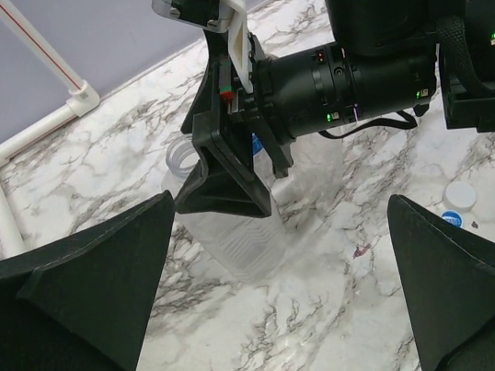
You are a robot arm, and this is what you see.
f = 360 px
- If the white cap at pixel [460, 198] swapped spots with whatever lies at the centre of the frame, would the centre item head right or left?
a: right
b: left
- a: right
- Reading across the image the way English is read, which one comes earlier, the white cap at pixel [460, 198] or the bottle at pixel [247, 245]?
a: the white cap
b: the bottle
- b: the bottle
